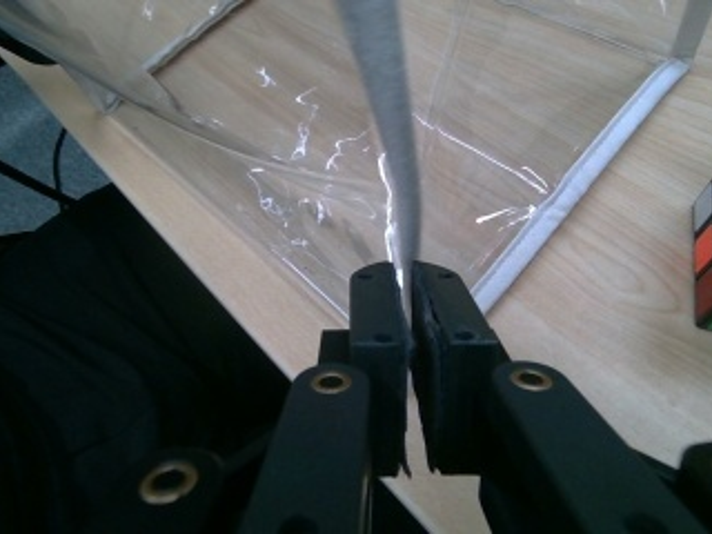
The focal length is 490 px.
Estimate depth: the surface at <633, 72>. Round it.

about 23 centimetres

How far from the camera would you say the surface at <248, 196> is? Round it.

about 23 centimetres

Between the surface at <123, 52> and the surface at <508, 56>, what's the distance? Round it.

about 23 centimetres

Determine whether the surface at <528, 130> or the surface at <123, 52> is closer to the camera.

the surface at <528, 130>

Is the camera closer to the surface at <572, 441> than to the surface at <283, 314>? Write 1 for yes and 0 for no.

1

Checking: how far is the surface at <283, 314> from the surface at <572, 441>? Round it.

about 15 centimetres

